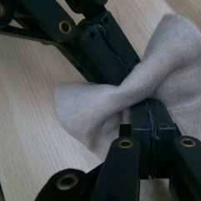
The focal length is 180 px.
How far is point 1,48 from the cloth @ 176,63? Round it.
15 cm
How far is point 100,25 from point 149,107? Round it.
4 cm
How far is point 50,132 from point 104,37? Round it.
8 cm
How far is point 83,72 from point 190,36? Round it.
5 cm
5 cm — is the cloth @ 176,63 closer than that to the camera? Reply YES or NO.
NO
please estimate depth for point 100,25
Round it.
8 cm
